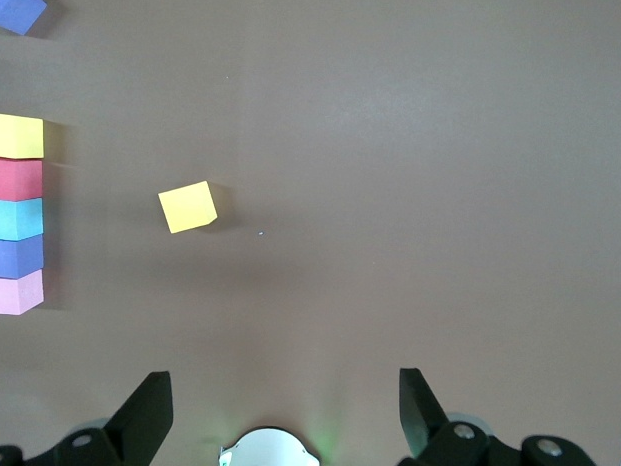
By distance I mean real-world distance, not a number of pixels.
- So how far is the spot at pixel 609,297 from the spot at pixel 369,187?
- I'd say 46.7 cm.
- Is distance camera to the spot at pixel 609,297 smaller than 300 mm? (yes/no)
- no
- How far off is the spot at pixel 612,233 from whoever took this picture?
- Estimated at 64.3 cm.
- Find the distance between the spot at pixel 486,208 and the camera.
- Maybe 63.5 cm.
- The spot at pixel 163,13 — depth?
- Approximately 57.4 cm.
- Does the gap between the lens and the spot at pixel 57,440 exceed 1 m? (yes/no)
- no
